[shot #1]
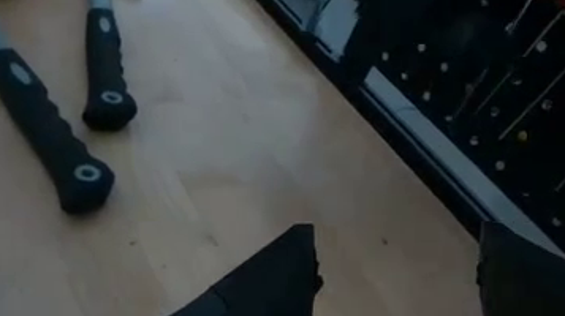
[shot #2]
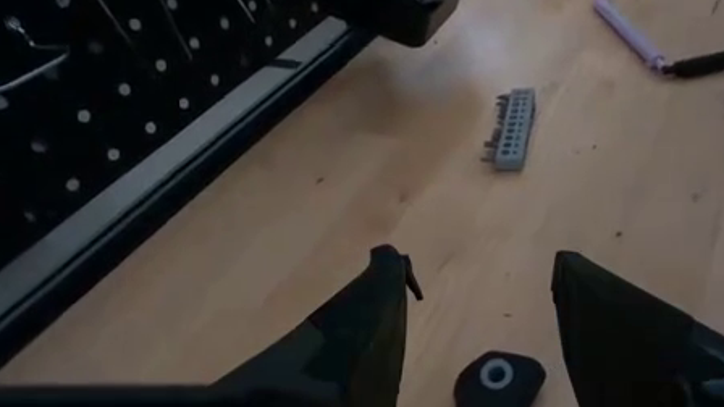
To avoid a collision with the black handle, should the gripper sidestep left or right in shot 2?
left
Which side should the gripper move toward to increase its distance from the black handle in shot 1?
right
